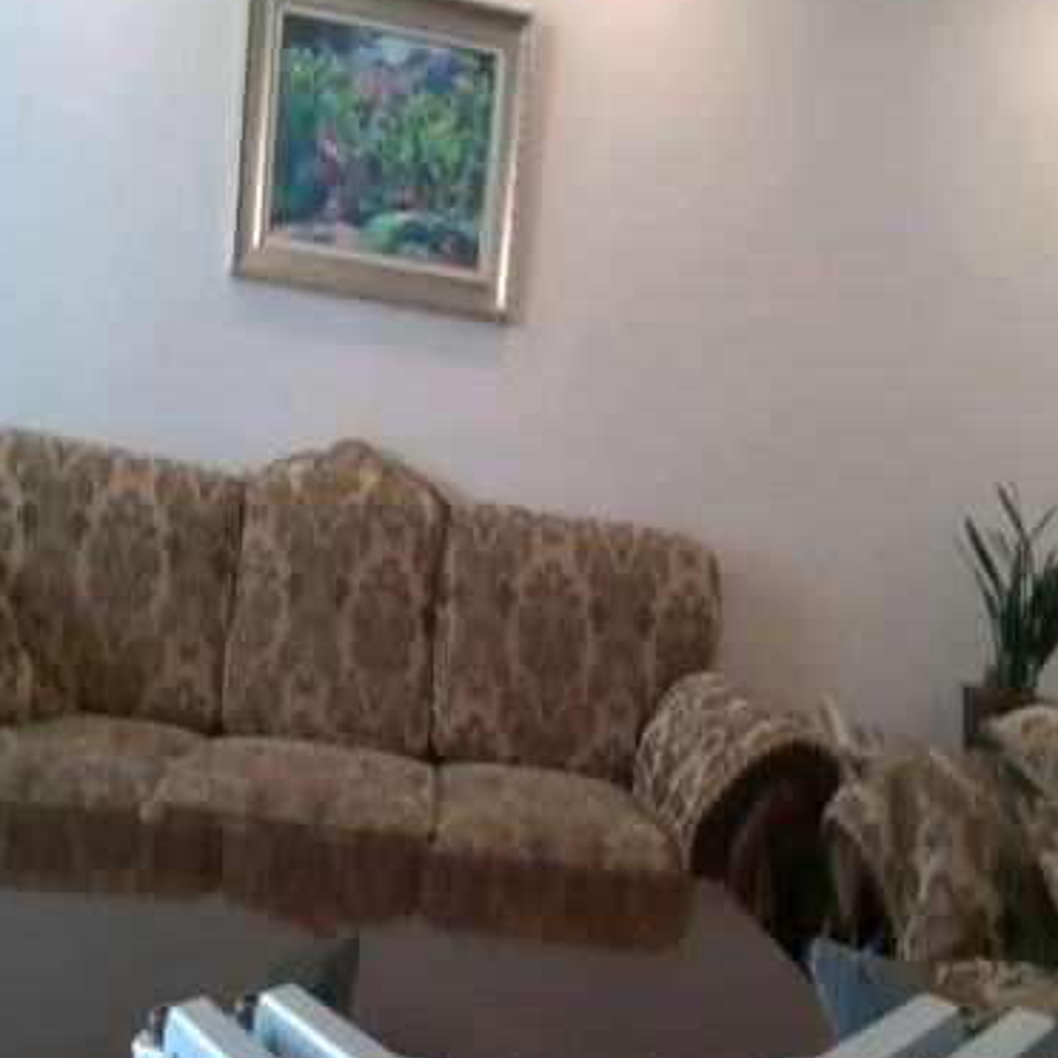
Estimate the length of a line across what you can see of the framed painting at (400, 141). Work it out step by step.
True size: about 78.9 cm
Endpoints: (243, 130), (519, 151)
Size in pixels = sqrt((519 - 243)^2 + (151 - 130)^2) = 277 px
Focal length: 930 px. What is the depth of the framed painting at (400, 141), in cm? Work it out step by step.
Distance = focal length * true size / size in pixels = 930 * 78.9 / 277 = 264.9 cm
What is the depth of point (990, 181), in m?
2.837
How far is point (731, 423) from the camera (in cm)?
283.0
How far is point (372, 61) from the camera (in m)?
2.648
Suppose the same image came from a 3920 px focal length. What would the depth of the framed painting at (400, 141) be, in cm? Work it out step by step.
Distance = focal length * true size / size in pixels = 3920 * 78.9 / 277 = 1116.6 cm
